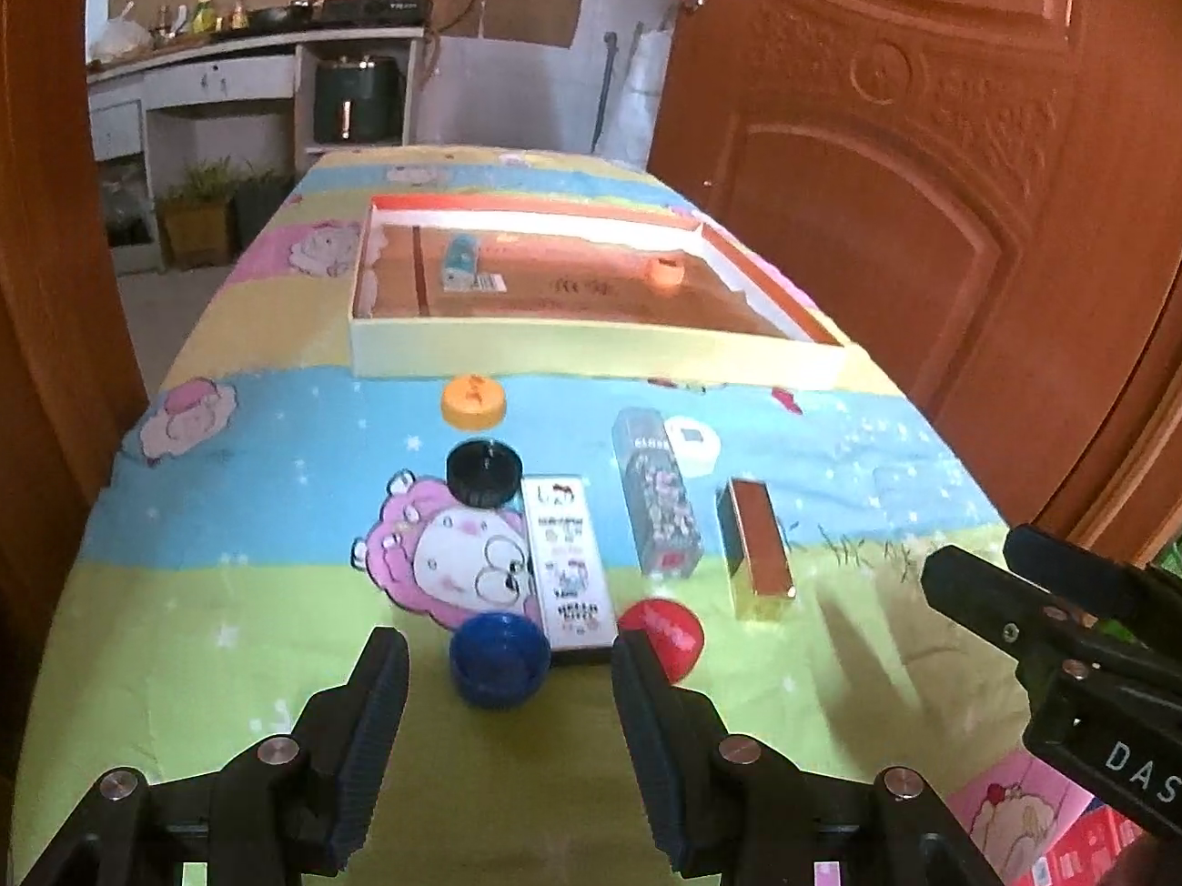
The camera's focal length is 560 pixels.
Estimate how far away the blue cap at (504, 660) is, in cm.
17.0
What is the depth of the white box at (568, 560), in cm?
20.1
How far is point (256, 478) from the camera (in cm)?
21.4
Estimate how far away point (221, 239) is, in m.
1.463
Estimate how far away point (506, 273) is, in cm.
37.4
